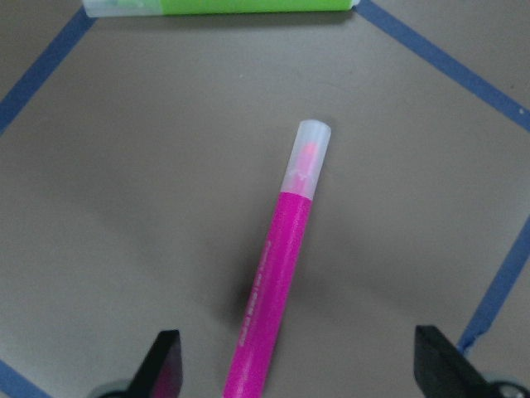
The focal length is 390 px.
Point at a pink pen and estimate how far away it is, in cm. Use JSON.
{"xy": [245, 381], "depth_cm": 16.2}
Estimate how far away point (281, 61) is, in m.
0.191
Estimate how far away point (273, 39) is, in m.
0.192
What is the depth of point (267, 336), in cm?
16.6
